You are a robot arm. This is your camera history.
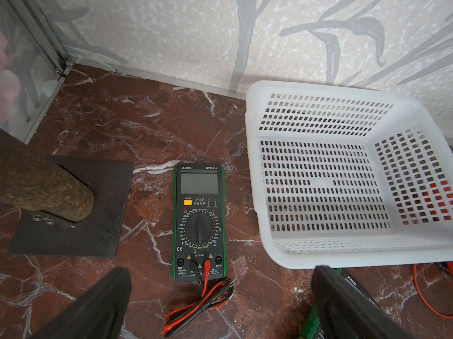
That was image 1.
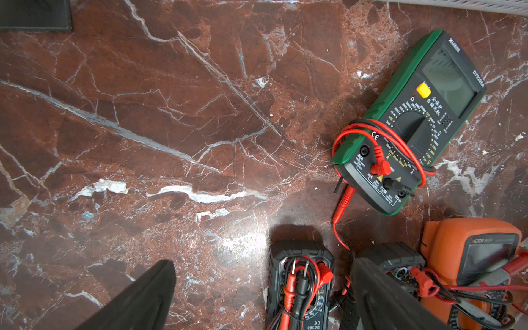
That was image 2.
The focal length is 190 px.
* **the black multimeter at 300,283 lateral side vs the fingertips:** right
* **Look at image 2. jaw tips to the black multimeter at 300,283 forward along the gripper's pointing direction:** 1.5 in
